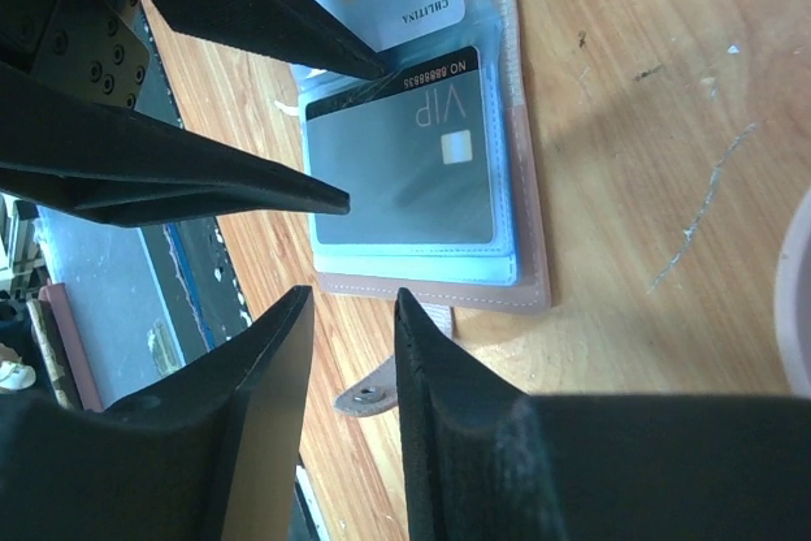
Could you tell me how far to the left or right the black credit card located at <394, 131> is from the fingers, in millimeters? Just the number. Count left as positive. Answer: -13
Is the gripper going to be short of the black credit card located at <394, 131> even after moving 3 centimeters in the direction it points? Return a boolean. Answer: true
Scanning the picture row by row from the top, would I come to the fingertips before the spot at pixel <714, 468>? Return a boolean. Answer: true
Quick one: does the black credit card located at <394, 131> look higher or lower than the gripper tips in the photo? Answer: higher
